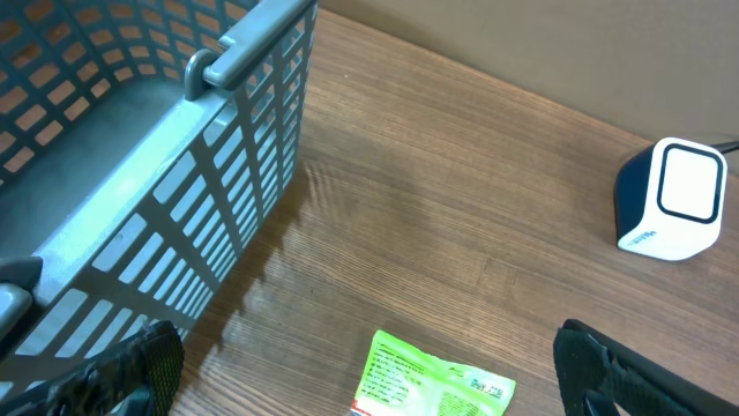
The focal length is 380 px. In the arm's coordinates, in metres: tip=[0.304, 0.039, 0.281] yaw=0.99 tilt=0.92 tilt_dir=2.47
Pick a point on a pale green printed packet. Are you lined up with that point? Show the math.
Pale green printed packet: at (413, 385)
Where the gripper would land if it went straight down: (329, 380)
Offset right in the image ≈ 0.077 m
Offset up in the image ≈ -0.004 m
Image right, in the arm's axes = (cos(yaw), sin(yaw)) = (cos(0.99), sin(0.99)) = (0.549, 0.836)
Image up, in the arm's axes = (-sin(yaw), cos(yaw)) = (-0.836, 0.549)
Move = offset right * image right + offset up * image up = 0.077 * (0.549, 0.836) + (-0.004) * (-0.836, 0.549) = (0.046, 0.062) m
Goal = tip + move = (0.304, 0.039) + (0.046, 0.062) = (0.350, 0.101) m
Length of the move = sqrt(0.046^2 + 0.062^2) = 0.077 m
Lined up (within 0.02 m)? 0.077 >= 0.02, so no
